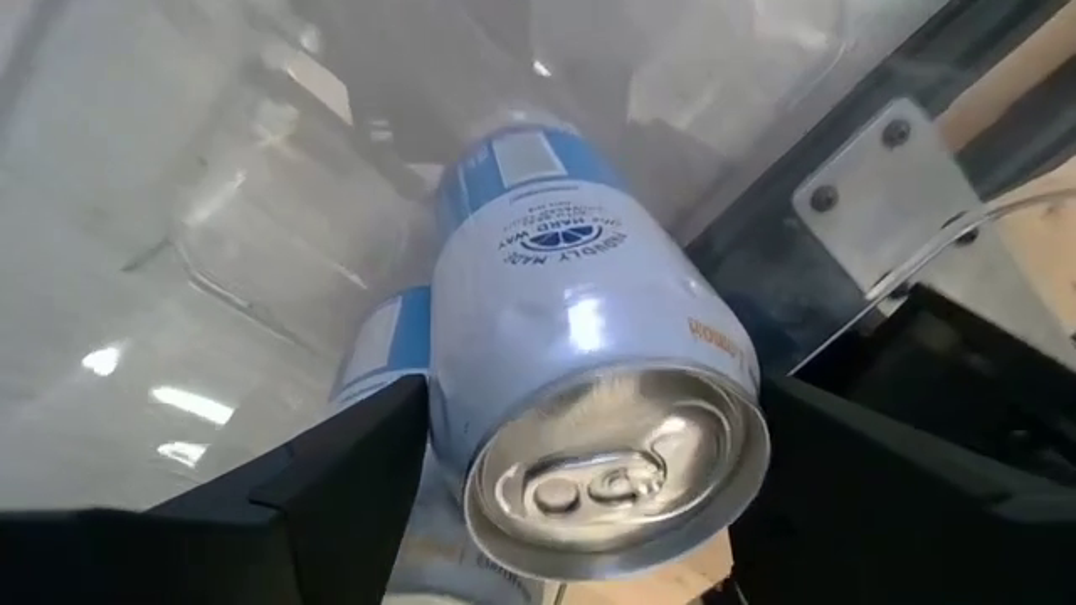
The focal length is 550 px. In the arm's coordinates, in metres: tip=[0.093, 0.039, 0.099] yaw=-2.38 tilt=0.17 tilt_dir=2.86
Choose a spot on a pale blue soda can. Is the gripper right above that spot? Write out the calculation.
Pale blue soda can: at (579, 320)
Where the gripper would land: (597, 397)
Offset right in the picture: about -0.007 m
Offset up in the picture: about 0.025 m
Picture right, in the arm's axes = (cos(yaw), sin(yaw)) = (cos(-2.38), sin(-2.38)) = (-0.724, -0.690)
Picture up, in the arm's axes = (-sin(yaw), cos(yaw)) = (0.690, -0.724)
Move = offset right * picture right + offset up * picture up = -0.007 * (-0.724, -0.690) + 0.025 * (0.690, -0.724) = (0.022, -0.013) m
Goal = tip + move = (0.093, 0.039) + (0.022, -0.013) = (0.115, 0.026) m
Distance to move = sqrt(0.022^2 + (-0.013)^2) = 0.026 m
Lined up (within 0.02 m)? 0.026 >= 0.02, so no
